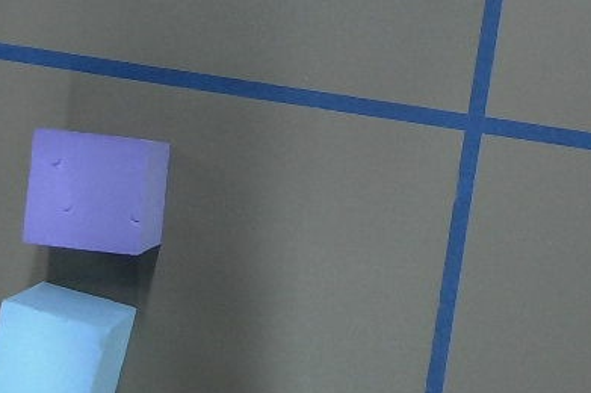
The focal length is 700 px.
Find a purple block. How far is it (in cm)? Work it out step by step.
Location: (97, 186)
Opposite edges: (29, 185), (163, 199)
Size in pixels = √((163 - 29)² + (199 - 185)²) = 135 px
Physical size ≈ 7.3 cm
Distance from the camera = focal length × physical size / size in pixels = 700 × 7.3 / 135 = 37.9 cm
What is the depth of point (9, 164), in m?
0.428
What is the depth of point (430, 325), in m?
0.414
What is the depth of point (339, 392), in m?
0.416
